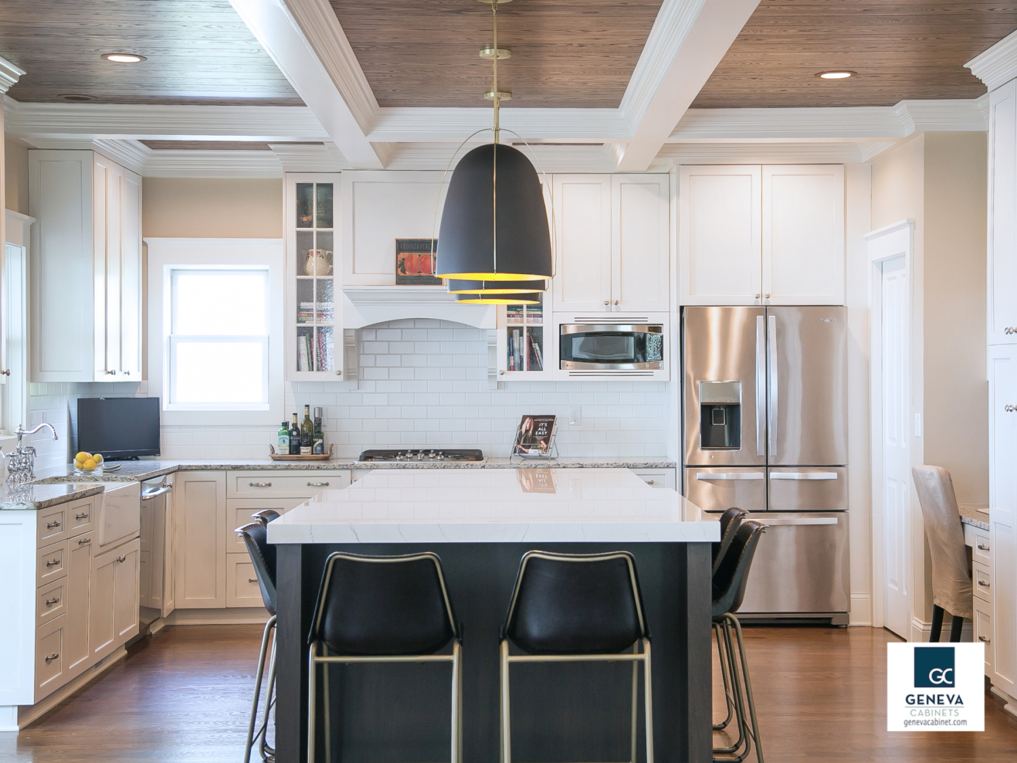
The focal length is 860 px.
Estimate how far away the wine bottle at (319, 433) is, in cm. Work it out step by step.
Opposite edges: (318, 407), (318, 454)
True span: about 30.5 cm
Span in pixels = 454 - 407 = 47 px
Depth = focal length * true span / span in pixels = 860 * 30.5 / 47 = 558.1 cm
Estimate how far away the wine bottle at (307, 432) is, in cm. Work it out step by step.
Opposite edges: (307, 404), (307, 454)
True span: about 32.1 cm
Span in pixels = 454 - 404 = 50 px
Depth = focal length * true span / span in pixels = 860 * 32.1 / 50 = 552.1 cm
